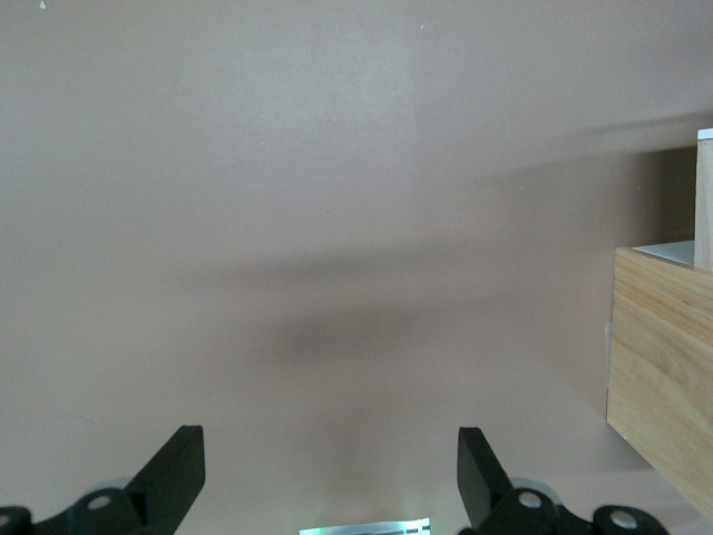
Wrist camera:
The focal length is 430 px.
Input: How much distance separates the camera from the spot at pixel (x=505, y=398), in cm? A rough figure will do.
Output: about 59 centimeters
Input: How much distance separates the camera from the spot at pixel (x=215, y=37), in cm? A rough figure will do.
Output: about 47 centimeters
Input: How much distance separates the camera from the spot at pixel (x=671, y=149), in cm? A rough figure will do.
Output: about 52 centimeters
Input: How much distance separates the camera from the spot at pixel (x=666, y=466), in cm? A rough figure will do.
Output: about 50 centimeters
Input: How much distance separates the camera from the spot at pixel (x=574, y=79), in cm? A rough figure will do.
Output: about 49 centimeters
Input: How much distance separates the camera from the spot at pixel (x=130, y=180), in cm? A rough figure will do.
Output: about 50 centimeters
